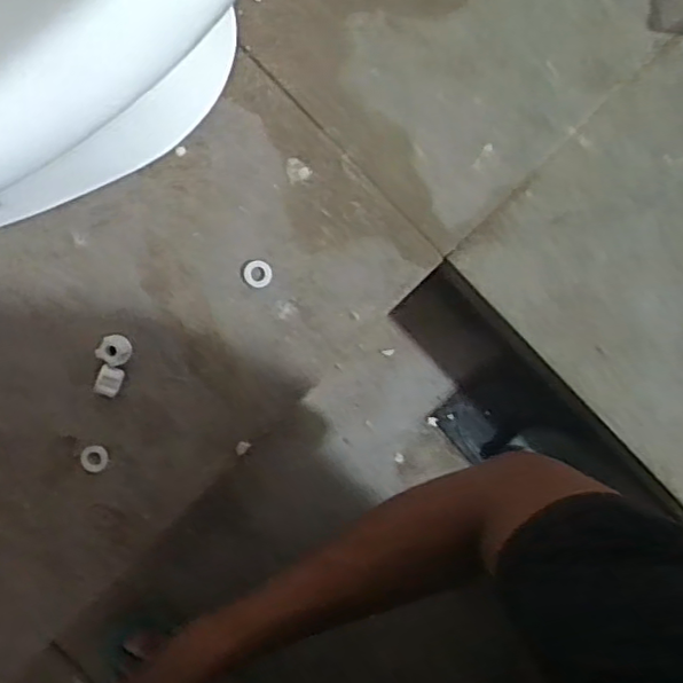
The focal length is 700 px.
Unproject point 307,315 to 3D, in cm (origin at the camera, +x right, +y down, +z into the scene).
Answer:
(-2.6, -2.0, 54.0)

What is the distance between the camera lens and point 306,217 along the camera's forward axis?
1.751 ft

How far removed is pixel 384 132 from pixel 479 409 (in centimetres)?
26.2

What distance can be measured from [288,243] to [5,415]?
0.260 meters

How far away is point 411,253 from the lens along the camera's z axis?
0.537 meters

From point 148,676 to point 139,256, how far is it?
0.379m

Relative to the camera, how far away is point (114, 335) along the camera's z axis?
534 mm

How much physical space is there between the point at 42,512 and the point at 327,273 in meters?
0.295

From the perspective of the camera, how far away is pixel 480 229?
1.779 feet

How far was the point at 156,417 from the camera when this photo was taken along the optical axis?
54.4 centimetres

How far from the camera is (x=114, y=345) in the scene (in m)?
0.530

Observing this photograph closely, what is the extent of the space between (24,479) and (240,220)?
26.7 cm

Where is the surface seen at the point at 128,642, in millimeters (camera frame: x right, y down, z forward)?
(-191, 270, 624)

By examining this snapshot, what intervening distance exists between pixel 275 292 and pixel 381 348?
0.138 m

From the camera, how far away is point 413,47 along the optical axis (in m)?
0.528

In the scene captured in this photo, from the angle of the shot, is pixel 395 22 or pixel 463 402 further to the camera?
pixel 463 402

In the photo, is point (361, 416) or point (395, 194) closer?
point (395, 194)

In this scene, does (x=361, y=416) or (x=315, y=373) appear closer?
(x=315, y=373)

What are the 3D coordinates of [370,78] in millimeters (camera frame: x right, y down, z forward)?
(22, -201, 531)

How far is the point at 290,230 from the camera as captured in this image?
1.752ft

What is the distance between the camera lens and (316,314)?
0.540m
